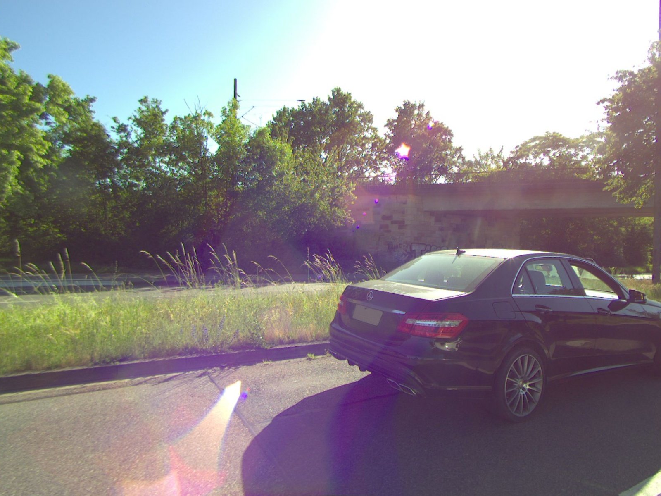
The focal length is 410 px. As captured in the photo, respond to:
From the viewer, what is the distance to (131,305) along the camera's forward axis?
6.56 m

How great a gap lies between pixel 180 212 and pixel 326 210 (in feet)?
29.2

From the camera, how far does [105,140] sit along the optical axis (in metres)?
24.4

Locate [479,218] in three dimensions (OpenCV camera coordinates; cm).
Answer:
(1244, -241, 3375)

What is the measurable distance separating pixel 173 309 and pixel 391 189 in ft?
83.6

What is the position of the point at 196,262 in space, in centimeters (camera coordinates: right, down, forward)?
(-822, 86, 2519)

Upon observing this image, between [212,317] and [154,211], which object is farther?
[154,211]

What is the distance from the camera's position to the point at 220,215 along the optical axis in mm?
25014

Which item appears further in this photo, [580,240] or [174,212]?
[580,240]

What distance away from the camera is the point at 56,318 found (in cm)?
554

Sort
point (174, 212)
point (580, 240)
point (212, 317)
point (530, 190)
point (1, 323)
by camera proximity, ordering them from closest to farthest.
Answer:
point (1, 323) → point (212, 317) → point (174, 212) → point (530, 190) → point (580, 240)

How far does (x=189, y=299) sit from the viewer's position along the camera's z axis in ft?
23.2

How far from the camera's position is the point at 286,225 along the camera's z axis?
2502 cm

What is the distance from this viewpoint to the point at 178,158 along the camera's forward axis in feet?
91.5

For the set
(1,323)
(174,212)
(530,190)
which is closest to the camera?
(1,323)

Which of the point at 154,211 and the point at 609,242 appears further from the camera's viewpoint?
the point at 609,242

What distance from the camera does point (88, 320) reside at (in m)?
5.96

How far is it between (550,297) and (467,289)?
1.71 metres

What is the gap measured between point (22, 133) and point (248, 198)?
11270 mm

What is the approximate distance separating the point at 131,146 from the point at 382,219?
17623 mm

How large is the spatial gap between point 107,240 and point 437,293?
27974 millimetres

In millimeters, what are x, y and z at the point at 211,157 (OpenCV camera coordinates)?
(-6848, -5014, 23543)

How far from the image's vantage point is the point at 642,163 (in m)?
15.0
